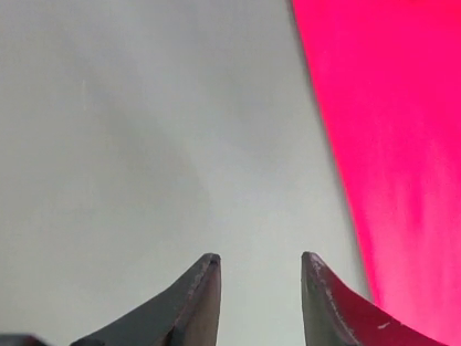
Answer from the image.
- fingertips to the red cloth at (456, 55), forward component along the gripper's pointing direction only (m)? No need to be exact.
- 0.10 m
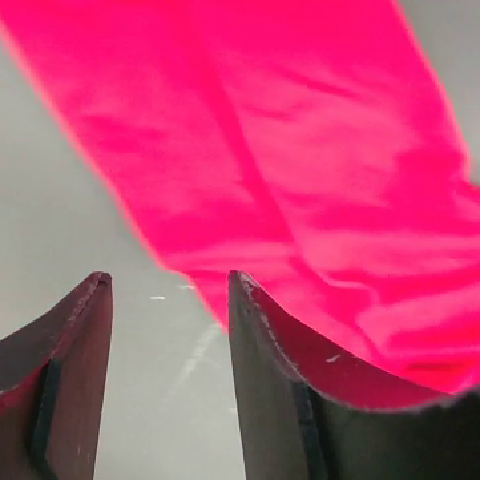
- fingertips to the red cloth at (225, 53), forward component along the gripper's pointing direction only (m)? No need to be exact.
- 0.18 m
